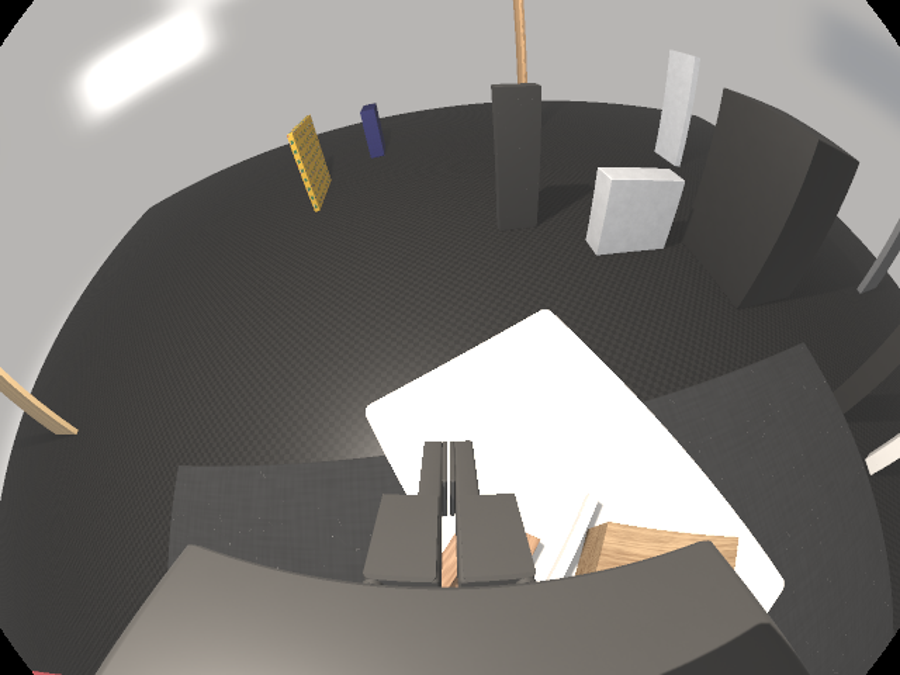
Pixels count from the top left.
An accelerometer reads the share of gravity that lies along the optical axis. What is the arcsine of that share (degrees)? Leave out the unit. 52
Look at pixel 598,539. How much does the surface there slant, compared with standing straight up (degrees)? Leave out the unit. 1
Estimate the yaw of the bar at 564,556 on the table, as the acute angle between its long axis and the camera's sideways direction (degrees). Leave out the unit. 60
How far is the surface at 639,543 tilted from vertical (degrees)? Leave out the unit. 90
